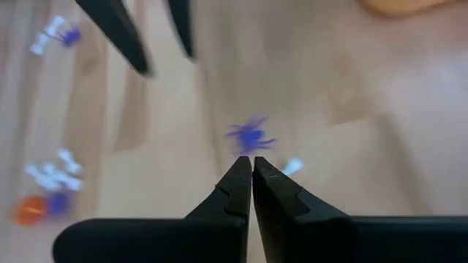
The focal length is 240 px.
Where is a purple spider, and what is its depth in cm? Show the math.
Location: (247, 134)
Opposite edges: (246, 124), (254, 151)
Span in pixels = √((254 - 246)² + (151 - 124)²) = 28 px
True span ≈ 2.1 cm
Distance from the camera = focal length · true span / span in pixels = 240 · 2.1 / 28 = 18.0 cm
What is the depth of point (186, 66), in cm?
20.7
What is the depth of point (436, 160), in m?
0.137
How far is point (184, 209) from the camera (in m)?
0.164
